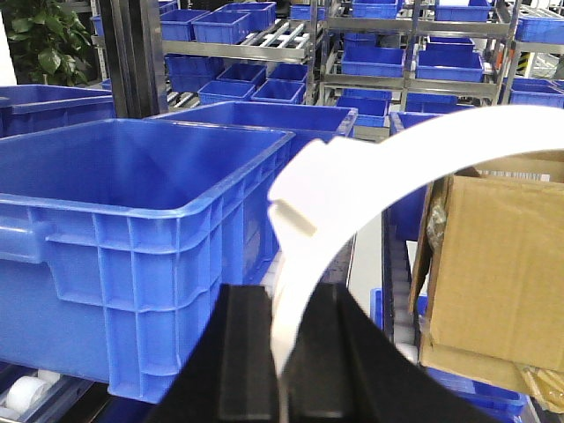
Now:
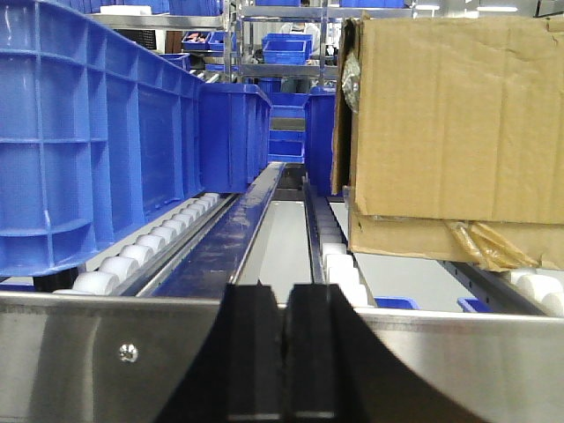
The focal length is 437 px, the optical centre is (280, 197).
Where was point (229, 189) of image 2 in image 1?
hidden
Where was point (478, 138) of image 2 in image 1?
[554, 301]
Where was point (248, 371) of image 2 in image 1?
on the gripper
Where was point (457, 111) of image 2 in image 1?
[537, 274]
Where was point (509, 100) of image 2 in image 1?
out of view
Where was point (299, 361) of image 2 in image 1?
on the gripper
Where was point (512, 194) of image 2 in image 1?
out of view
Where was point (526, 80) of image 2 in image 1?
out of view
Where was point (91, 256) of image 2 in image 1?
hidden
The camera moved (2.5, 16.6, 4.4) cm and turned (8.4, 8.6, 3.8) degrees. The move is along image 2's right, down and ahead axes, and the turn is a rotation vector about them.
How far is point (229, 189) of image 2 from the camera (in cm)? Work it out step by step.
In image 1: hidden, so can't triangulate
Depth ≈ 70.6 cm
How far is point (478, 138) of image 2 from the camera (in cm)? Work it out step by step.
In image 1: (554, 301)
Lens distortion: small
With the camera's turn undone = (554, 301) rotated by (-8.4, -8.6, -3.8) degrees = (487, 344)
Disparity in y = 344 − 138 = 206 px
Pixels from centre = 344 − 197 = 147 px
Depth = (focal length × move down − pixels from centre × move ahead) ÷ disparity = (437 × 16.6 − 147 × 4.4) ÷ 206 = (7254.2 − 646.8) ÷ 206 = 6607.4 ÷ 206 = 32.1 cm
